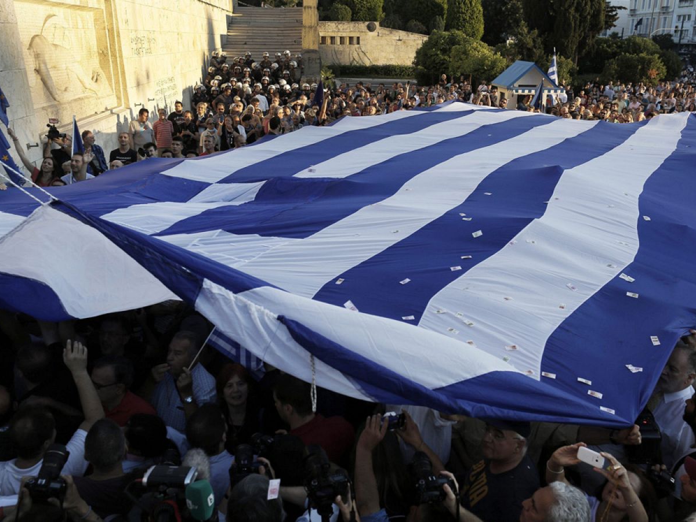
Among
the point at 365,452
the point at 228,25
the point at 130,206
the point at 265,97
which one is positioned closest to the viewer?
the point at 365,452

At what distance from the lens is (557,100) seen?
12843mm

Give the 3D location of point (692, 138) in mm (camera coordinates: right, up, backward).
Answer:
(3736, 1324, -6100)

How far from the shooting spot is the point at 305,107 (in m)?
11.0

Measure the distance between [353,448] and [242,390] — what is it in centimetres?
60

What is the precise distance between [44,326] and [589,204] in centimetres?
336

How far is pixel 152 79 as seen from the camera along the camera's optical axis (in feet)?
38.2

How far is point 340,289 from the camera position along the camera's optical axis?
2614mm

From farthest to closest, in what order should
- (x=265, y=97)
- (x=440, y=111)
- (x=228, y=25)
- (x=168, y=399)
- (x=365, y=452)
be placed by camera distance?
1. (x=228, y=25)
2. (x=265, y=97)
3. (x=440, y=111)
4. (x=168, y=399)
5. (x=365, y=452)

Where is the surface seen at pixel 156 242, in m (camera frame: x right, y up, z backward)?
(-0.75, 0.07, -2.29)

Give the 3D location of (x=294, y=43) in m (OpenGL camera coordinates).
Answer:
(-1.97, 8.13, -21.50)

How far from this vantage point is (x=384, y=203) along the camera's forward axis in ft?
12.1

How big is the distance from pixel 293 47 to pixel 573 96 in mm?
10261

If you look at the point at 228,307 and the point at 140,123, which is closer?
the point at 228,307

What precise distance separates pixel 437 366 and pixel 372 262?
3.35 feet

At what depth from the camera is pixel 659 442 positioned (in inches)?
85.9

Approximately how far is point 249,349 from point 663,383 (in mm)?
1861

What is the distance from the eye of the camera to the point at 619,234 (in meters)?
3.38

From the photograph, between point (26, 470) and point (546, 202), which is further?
point (546, 202)

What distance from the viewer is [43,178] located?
18.4ft

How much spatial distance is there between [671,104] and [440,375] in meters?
16.4

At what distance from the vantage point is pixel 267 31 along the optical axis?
22325 mm
